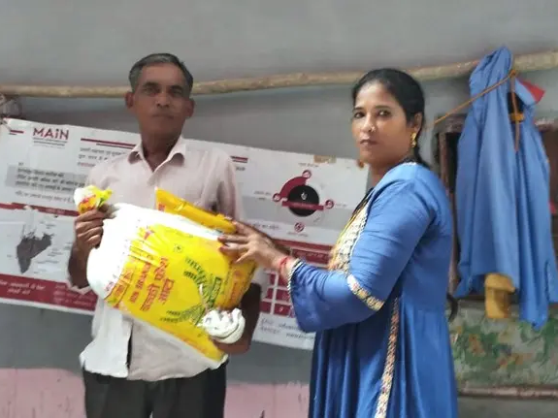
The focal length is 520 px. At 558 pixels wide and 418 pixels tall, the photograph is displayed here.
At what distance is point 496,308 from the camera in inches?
63.0

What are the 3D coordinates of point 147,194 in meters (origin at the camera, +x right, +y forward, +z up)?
(-0.36, 1.45, 0.04)

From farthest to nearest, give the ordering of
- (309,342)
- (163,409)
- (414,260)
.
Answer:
(309,342)
(163,409)
(414,260)

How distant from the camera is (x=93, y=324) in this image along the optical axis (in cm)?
150

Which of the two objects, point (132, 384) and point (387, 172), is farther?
point (132, 384)

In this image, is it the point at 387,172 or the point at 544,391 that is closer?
the point at 387,172

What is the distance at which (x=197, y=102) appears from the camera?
6.25 ft

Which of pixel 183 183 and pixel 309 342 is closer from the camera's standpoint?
pixel 183 183

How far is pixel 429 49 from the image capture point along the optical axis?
183 cm

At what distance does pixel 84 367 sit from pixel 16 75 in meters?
1.17

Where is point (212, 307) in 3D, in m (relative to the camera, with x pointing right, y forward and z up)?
(-0.15, 1.14, -0.22)

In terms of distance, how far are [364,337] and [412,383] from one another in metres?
0.13

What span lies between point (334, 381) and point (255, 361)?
82cm

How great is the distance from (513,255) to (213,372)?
955 mm

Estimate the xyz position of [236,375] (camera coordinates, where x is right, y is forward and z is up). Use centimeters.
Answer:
(-15, 185, -60)

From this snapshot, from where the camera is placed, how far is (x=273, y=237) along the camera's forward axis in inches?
69.8

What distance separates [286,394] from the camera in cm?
183

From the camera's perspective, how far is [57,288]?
1796mm

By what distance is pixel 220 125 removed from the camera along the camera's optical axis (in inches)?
74.6

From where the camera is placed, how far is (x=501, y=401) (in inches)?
70.0

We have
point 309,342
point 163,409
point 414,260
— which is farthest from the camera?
point 309,342

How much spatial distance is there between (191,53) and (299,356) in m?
1.17

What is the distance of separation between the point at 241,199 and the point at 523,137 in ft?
3.04
